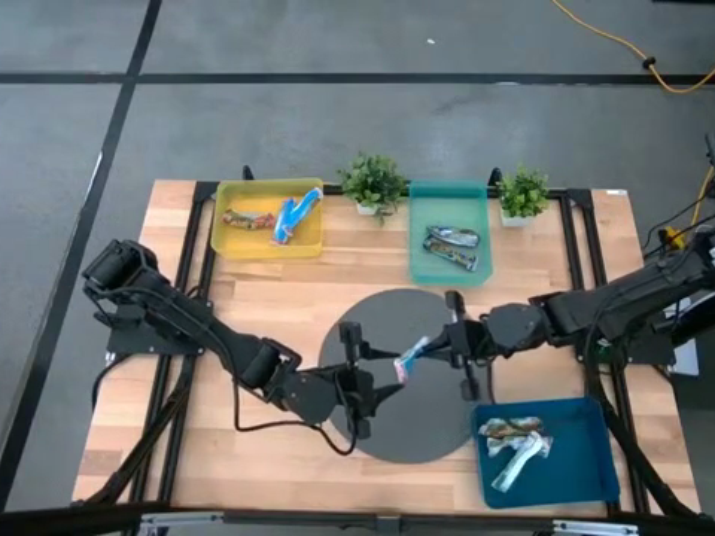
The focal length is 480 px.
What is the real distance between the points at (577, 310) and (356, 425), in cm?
37.9
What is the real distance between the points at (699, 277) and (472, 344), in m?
0.327
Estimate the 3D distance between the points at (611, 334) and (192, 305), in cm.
75.1
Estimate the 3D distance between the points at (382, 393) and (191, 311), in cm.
31.9
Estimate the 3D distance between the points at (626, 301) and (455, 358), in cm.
27.2
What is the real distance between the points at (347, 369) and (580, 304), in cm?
36.2
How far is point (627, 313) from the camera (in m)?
0.883
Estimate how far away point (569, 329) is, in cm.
71.2
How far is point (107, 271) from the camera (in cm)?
66.8
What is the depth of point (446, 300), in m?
0.800
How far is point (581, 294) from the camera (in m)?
0.721
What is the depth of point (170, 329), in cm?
89.1
